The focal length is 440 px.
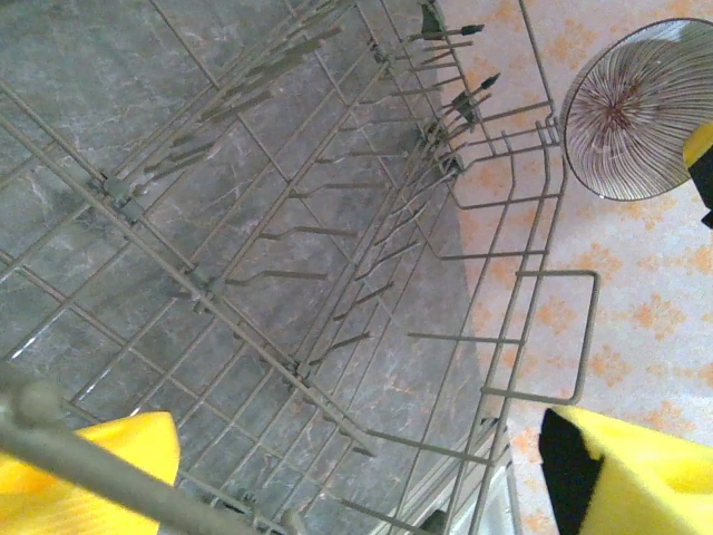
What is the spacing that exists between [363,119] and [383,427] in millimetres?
337

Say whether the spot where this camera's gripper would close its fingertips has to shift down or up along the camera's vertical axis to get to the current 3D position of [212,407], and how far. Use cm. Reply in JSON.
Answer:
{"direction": "down", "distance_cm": 7.0}

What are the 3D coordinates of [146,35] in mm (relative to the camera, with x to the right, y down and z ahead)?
(-143, -163, 304)

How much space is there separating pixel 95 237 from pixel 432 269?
399mm

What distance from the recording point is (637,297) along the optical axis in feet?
1.835

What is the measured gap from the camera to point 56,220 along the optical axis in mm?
258

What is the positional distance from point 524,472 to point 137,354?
25.95 inches

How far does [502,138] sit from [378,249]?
282mm

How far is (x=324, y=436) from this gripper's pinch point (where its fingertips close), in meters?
0.343

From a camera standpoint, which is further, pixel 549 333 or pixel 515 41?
pixel 549 333

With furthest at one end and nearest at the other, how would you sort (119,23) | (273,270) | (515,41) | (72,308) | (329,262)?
(515,41) → (329,262) → (273,270) → (119,23) → (72,308)

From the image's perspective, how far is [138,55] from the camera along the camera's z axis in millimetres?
299

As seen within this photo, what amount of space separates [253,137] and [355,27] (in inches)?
8.17

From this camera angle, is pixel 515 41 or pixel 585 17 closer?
pixel 585 17

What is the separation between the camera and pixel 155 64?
1.009 ft

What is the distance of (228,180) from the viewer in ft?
1.143

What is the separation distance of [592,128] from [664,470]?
0.309m

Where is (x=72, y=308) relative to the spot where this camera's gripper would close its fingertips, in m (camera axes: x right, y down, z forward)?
(-0.169, -0.011, 0.169)

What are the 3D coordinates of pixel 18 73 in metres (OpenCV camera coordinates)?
(-0.190, -0.112, 0.248)

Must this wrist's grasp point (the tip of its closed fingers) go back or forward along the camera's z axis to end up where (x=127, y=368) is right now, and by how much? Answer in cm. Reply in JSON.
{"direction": "forward", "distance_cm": 19.1}

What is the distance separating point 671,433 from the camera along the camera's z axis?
568 millimetres

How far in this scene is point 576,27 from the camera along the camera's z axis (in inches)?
21.32

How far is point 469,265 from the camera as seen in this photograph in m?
0.652

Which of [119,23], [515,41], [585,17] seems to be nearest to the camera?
[119,23]

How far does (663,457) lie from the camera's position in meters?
0.069

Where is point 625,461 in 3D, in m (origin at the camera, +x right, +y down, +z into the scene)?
(0.042, 0.030, 0.067)

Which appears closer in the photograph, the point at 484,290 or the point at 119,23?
the point at 119,23
